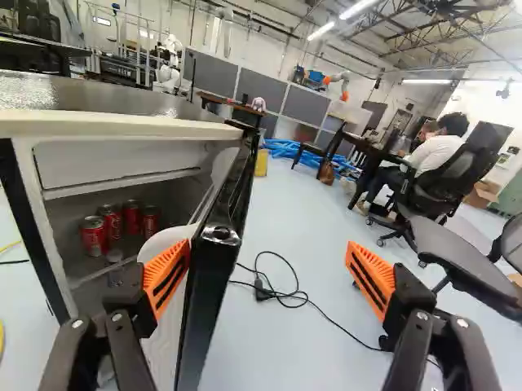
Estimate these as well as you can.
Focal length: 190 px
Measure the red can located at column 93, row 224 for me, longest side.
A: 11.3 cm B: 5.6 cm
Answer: A: 11.3 cm
